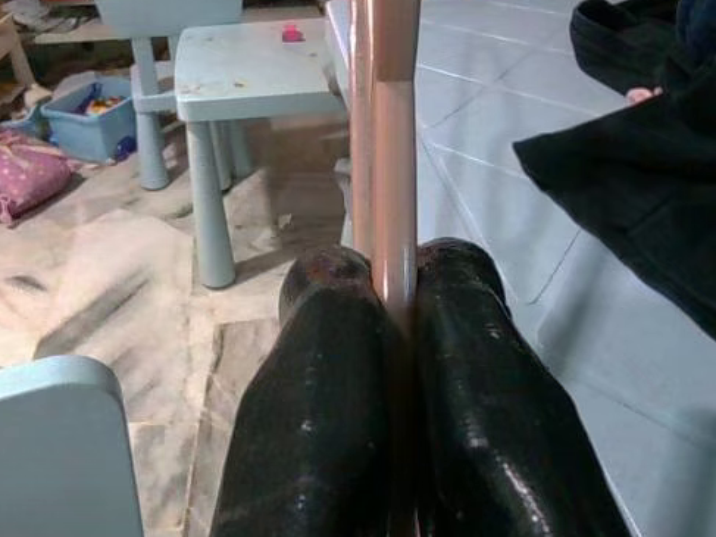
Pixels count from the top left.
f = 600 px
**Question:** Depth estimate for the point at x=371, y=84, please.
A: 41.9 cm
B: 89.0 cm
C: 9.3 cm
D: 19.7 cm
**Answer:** C

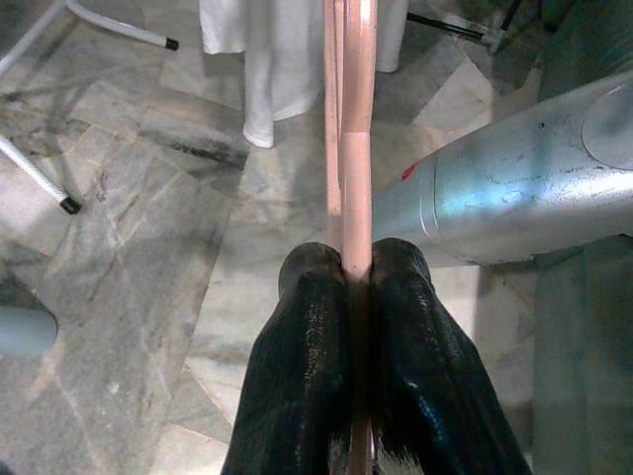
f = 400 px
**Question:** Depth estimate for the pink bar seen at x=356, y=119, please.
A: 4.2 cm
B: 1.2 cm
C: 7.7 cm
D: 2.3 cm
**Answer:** C

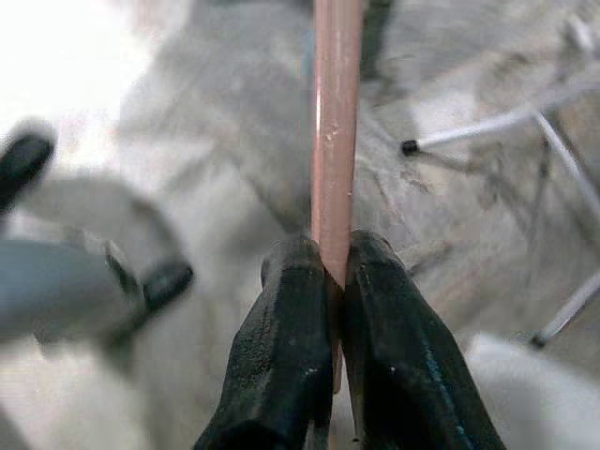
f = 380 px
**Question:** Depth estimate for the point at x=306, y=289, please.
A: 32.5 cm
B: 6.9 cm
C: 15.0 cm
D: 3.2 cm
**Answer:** B

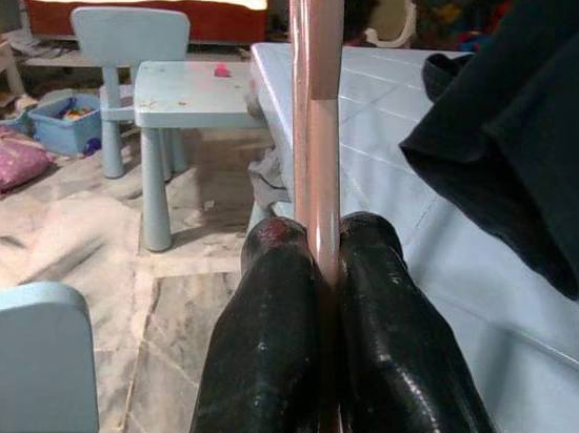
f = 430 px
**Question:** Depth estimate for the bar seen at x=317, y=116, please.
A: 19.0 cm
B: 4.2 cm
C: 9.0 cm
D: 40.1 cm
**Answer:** C

